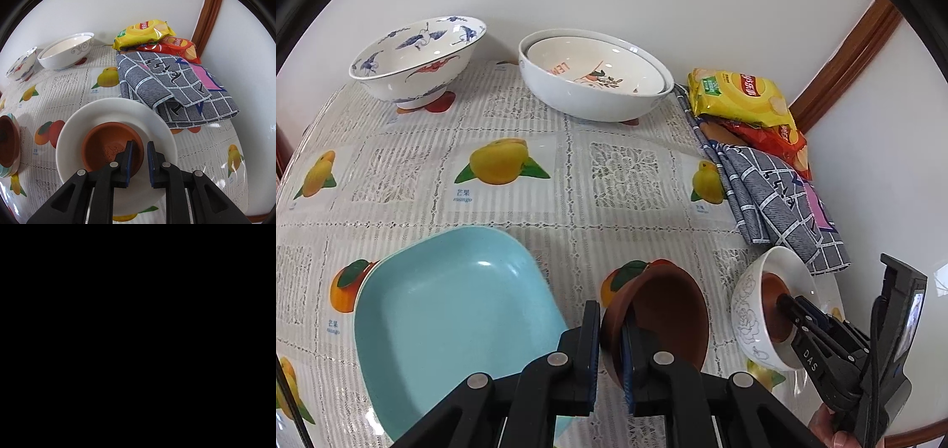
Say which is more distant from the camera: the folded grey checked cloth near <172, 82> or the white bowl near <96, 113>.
folded grey checked cloth
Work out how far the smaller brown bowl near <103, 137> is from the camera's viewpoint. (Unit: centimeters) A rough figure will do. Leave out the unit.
12
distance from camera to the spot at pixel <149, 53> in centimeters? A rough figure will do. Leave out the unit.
22
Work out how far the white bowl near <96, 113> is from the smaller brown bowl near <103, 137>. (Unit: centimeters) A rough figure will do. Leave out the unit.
3
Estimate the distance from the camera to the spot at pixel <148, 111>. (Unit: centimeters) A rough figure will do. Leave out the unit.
12
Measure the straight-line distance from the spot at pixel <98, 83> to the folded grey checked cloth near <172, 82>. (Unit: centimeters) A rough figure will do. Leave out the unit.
16
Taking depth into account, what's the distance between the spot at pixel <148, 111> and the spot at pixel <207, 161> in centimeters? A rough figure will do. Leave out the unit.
15
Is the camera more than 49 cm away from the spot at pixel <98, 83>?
no
